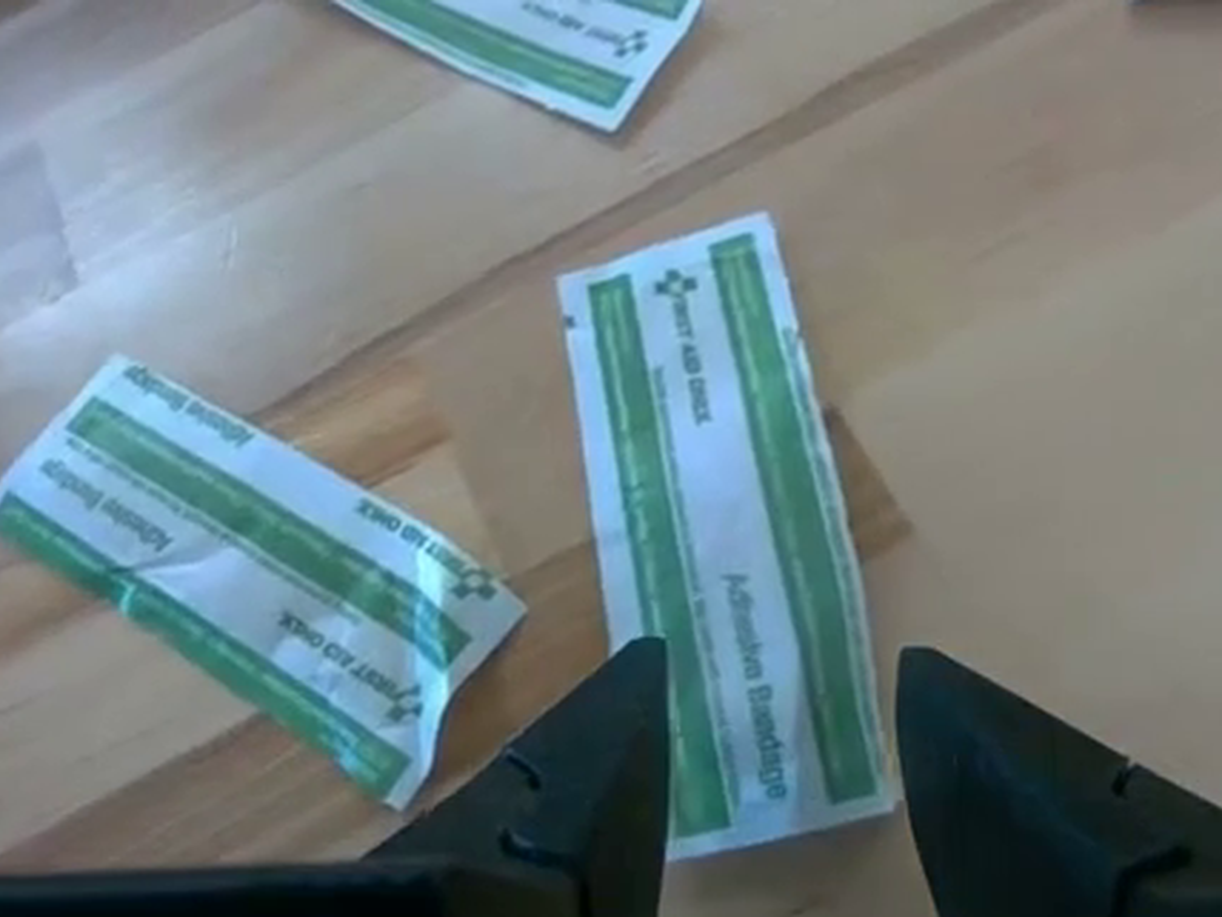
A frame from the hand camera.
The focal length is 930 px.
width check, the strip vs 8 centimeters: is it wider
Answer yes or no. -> No
